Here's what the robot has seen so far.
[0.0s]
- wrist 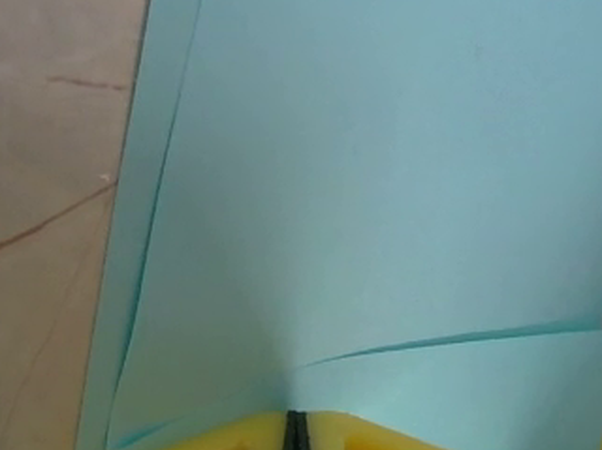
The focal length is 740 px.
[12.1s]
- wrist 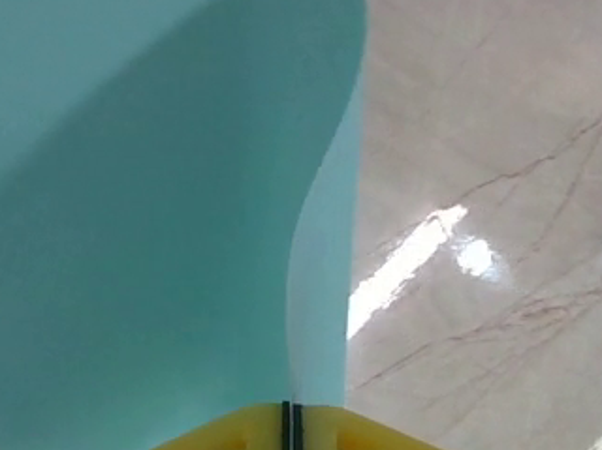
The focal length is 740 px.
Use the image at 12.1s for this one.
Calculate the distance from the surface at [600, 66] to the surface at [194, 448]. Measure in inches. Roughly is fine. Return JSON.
{"result_in": 5}
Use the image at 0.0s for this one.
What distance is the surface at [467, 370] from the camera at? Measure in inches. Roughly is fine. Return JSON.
{"result_in": 5}
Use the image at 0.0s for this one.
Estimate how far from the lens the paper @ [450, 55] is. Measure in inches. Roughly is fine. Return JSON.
{"result_in": 3}
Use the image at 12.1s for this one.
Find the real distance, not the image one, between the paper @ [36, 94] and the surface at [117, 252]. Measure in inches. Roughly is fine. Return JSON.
{"result_in": 1}
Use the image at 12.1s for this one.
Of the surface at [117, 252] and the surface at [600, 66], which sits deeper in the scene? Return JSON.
{"result": "surface at [600, 66]"}
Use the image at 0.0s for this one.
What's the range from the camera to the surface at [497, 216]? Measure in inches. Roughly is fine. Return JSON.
{"result_in": 4}
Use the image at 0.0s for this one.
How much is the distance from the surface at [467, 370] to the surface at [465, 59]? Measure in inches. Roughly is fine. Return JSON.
{"result_in": 2}
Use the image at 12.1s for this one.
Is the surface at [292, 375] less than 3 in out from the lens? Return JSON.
{"result": false}
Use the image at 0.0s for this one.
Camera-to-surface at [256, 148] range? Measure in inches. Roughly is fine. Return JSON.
{"result_in": 3}
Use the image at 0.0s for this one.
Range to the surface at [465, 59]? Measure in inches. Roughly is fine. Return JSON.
{"result_in": 4}
